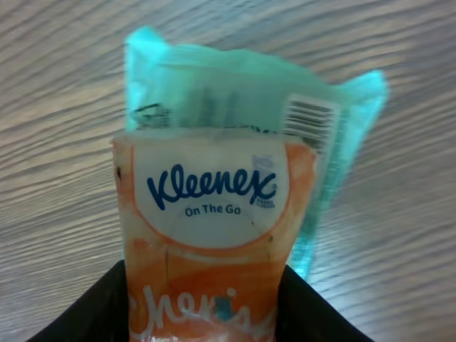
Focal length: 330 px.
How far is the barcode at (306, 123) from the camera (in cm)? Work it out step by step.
True size ≈ 1.6 cm
Edges: (284, 117), (333, 130)
Size in the image = √((333 - 284)² + (130 - 117)²) = 51 px
Depth = focal length · true size / size in the image = 330 · 1.6 / 51 = 10.4 cm
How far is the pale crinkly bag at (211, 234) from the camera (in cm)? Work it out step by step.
True size ≈ 4.3 cm
Edges: (123, 234), (296, 234)
Size in the image = 296 - 123 = 173 px
Depth = focal length · true size / size in the image = 330 · 4.3 / 173 = 8.2 cm
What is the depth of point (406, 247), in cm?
21.7
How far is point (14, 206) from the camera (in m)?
0.238
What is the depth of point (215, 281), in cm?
8.0
